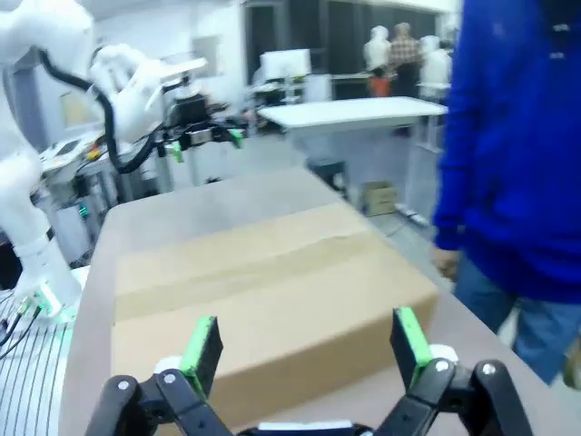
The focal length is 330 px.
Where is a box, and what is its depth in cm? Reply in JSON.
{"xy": [379, 194], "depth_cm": 238.0}
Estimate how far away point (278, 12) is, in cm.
488.4
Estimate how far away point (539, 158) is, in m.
0.381
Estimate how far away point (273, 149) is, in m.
4.120
